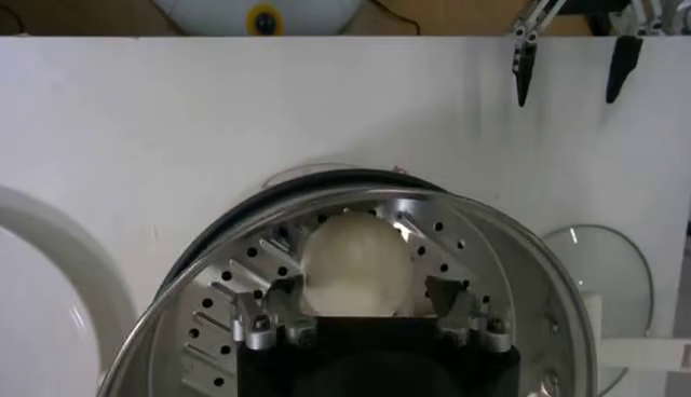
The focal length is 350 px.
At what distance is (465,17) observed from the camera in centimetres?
112.7

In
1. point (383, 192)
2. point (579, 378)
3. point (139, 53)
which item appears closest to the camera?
point (383, 192)

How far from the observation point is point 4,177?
0.321m

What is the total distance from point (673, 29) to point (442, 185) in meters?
0.375

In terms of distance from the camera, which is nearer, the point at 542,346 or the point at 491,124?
the point at 542,346

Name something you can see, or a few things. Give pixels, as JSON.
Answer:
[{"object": "tray", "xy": [506, 248]}]

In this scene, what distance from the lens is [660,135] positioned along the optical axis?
48.1cm

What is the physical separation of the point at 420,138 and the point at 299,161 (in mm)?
140

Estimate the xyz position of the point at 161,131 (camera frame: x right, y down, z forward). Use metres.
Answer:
(-0.184, -0.067, 0.344)

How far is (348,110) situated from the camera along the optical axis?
38.1cm

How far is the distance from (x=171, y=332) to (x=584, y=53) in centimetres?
52.9

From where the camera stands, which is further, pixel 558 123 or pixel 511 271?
pixel 558 123

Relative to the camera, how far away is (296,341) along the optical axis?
0.142 m

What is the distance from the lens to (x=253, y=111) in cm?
36.0

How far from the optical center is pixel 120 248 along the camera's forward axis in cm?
35.4

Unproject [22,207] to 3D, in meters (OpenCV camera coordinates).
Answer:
(-0.307, 0.007, 0.329)

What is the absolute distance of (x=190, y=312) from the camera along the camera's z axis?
235mm

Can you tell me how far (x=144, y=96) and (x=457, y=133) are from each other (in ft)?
1.092
